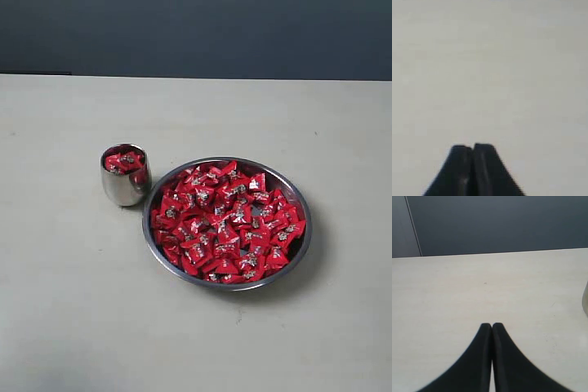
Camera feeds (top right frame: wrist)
Q1. Next, the distance between the point at [493, 144] and the point at [505, 36]. [inches]
A1. 8.6 inches

Q2. Next, the distance between the point at [524, 127] and the point at [457, 126]. [inches]
A2. 2.7 inches

Q3. Next, the distance between the point at [433, 146] and the point at [496, 48]. [inches]
A3. 7.9 inches

Q4. Could you estimate how far the point at [557, 102] is from the camera? [inches]
A4. 16.9 inches

Q5. Is the point at [433, 146] out past 8.7 inches from the camera? (yes/no)
A5. Yes

Q6. Which of the point at [505, 36] and the point at [457, 126] is at the greater distance from the camera?
A6. The point at [505, 36]

Q7. From where the camera stands, is the point at [496, 48] or the point at [493, 144] closer?
A7. The point at [493, 144]

Q8. Estimate how far from the lens the point at [524, 127] is. [inches]
A8. 15.6 inches

